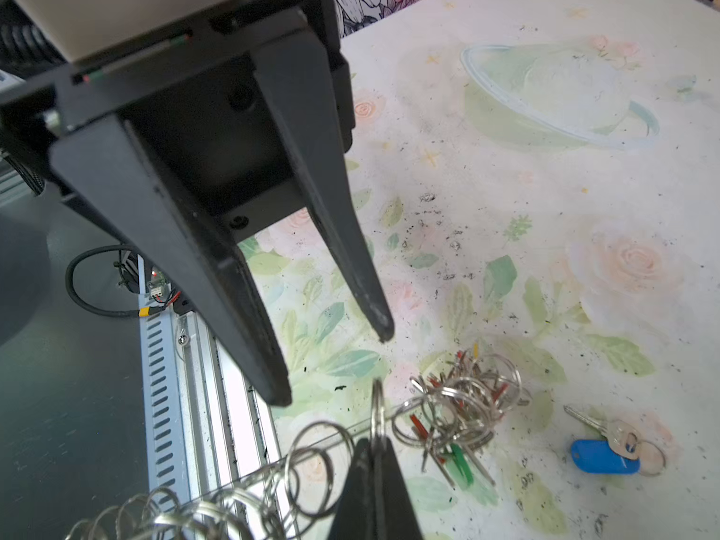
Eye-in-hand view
If a hand at the photo's centre reaches for the blue-tagged key at (594, 456), does it go right or left?
=> right
Suppose the blue-tagged key at (594, 456) gets nudged to the left in the picture; would it end up more centred?
=> yes
